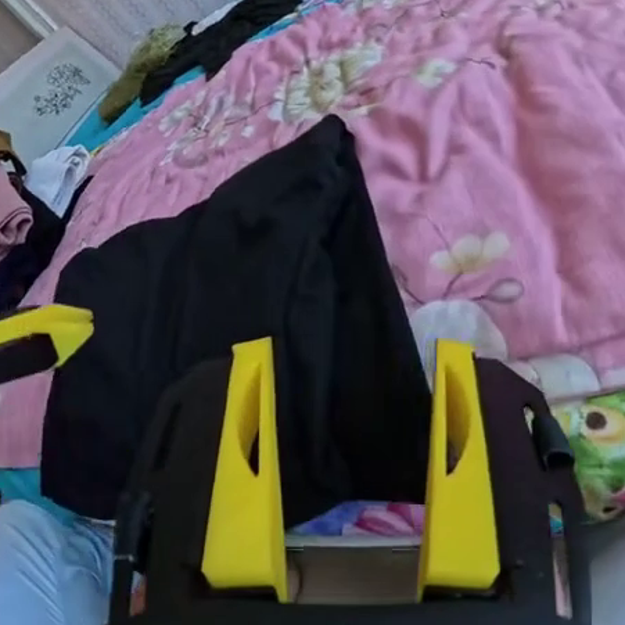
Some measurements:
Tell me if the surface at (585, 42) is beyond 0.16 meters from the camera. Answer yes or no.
Yes
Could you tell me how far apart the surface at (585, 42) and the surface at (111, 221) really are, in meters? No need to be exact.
Somewhere around 0.90 meters.
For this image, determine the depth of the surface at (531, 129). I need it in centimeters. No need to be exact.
32 centimeters or so.
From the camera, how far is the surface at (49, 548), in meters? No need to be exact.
I'd say 0.51 meters.
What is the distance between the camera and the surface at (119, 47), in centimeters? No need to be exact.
It's roughly 232 centimeters from the lens.
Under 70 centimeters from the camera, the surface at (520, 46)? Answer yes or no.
Yes
